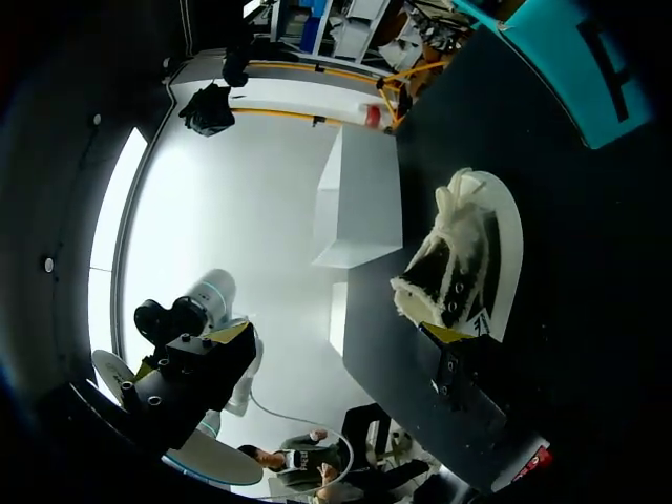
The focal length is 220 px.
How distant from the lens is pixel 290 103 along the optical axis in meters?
1.832

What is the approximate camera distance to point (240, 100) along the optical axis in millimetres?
1712

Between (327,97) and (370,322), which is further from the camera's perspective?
(327,97)

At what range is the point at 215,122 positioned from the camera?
1.084 m

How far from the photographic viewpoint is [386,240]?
43.2cm

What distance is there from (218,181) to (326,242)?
4.410ft

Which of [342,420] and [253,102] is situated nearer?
[342,420]

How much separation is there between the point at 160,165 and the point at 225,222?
94.9cm

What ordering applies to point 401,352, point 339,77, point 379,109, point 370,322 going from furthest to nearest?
point 379,109, point 339,77, point 370,322, point 401,352

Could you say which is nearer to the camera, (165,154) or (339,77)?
(165,154)

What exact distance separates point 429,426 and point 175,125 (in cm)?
263.4

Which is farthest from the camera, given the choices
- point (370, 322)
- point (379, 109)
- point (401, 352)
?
point (379, 109)

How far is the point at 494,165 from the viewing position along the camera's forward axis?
0.212 metres

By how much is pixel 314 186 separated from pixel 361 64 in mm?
1378

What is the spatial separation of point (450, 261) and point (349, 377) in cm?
180.1

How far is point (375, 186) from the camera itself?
44.8 cm

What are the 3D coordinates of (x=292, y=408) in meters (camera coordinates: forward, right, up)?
(1.466, -0.374, -1.316)

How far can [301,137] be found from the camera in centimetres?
183.3

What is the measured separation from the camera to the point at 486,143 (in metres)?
0.220

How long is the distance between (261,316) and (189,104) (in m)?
1.661

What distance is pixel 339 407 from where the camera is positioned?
5.159 feet

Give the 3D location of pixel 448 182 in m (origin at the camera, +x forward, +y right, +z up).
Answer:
(0.306, 0.175, 0.106)

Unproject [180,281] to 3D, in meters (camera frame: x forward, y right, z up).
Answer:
(1.402, -1.226, -0.249)
